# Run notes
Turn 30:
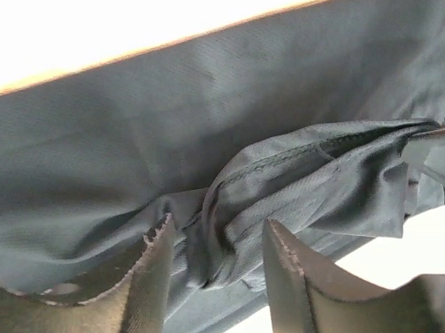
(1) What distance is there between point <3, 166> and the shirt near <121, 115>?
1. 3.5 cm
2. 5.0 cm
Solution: 2
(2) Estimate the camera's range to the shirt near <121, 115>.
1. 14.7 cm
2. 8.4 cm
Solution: 1
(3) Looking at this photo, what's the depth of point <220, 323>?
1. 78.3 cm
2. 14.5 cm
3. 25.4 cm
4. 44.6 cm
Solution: 3
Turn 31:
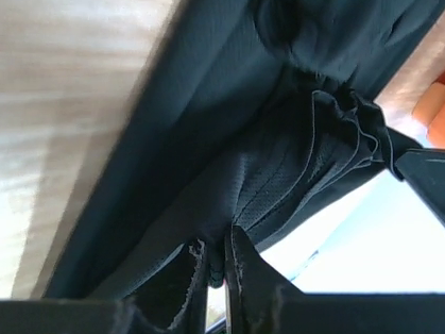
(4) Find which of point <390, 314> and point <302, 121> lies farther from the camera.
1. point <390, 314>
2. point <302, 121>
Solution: 2
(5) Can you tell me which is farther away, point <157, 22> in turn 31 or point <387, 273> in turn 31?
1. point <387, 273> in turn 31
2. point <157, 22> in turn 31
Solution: 1
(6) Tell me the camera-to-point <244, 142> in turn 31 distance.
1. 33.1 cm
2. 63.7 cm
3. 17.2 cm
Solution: 3
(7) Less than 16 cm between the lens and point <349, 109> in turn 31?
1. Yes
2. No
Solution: 2
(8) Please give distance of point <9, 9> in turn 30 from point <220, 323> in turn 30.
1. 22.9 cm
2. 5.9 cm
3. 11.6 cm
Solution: 1
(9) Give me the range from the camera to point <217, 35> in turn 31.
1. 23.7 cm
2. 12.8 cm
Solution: 2
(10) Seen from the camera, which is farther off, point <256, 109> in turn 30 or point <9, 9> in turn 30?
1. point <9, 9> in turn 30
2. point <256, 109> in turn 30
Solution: 2
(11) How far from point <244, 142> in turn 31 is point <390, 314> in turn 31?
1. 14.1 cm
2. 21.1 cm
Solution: 1
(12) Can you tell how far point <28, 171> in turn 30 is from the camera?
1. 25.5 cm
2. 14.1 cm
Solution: 2
